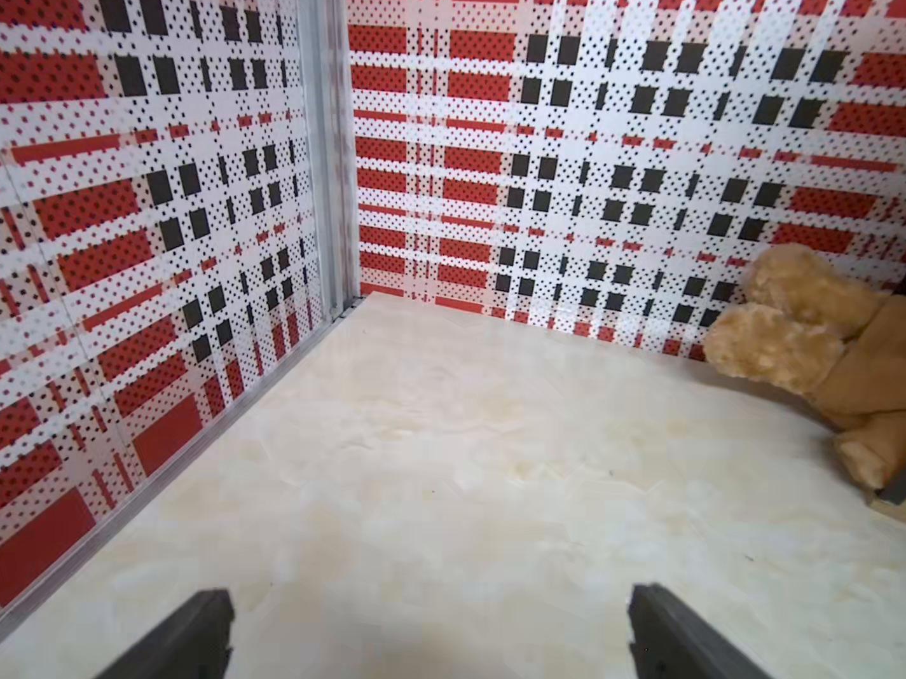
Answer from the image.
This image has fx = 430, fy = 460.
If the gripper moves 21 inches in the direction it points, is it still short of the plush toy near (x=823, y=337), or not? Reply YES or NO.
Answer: NO
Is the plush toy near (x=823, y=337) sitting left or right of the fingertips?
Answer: Right
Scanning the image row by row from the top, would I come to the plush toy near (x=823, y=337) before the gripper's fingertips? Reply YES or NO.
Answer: YES
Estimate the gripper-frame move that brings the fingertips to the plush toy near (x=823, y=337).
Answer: 13.6 inches right, then 2.3 inches down, then 11.1 inches forward
